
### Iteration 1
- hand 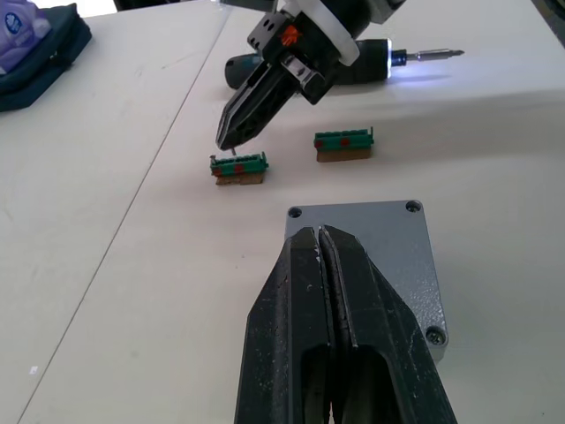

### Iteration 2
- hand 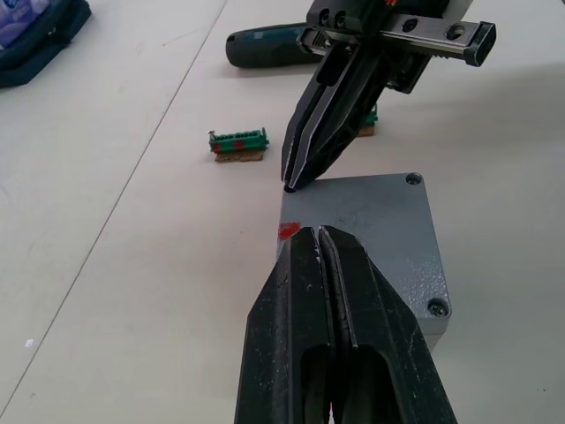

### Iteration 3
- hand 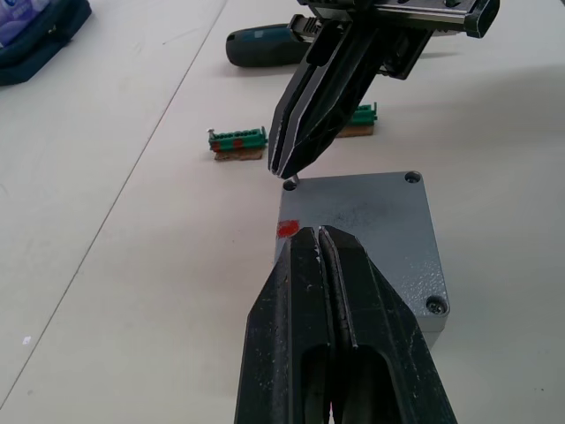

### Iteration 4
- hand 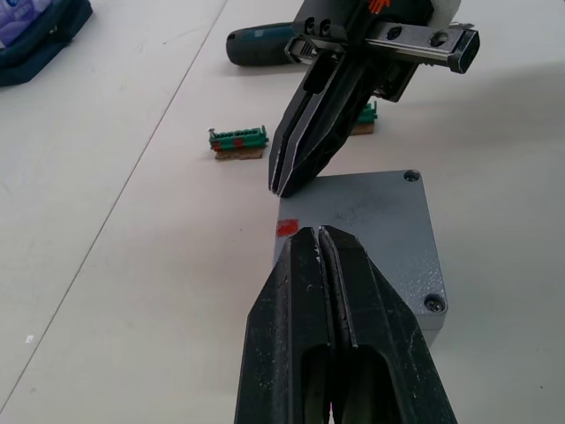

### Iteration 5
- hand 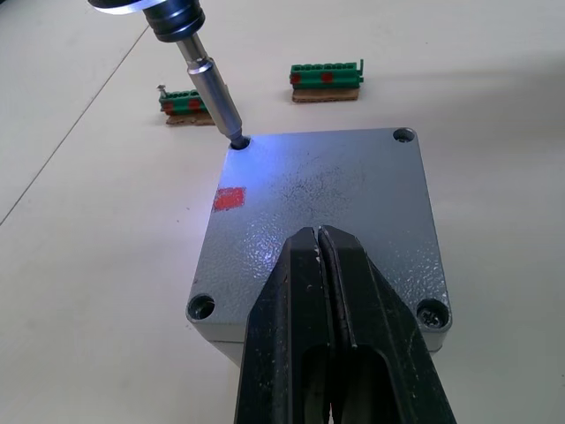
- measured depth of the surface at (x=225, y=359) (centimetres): 12
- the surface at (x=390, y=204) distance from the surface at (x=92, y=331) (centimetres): 13
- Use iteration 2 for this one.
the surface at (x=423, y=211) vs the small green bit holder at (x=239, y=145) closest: surface at (x=423, y=211)
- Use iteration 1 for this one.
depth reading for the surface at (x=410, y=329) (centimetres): 6
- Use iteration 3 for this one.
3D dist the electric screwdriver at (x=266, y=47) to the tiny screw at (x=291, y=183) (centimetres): 19
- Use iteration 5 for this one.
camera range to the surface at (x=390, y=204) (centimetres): 11
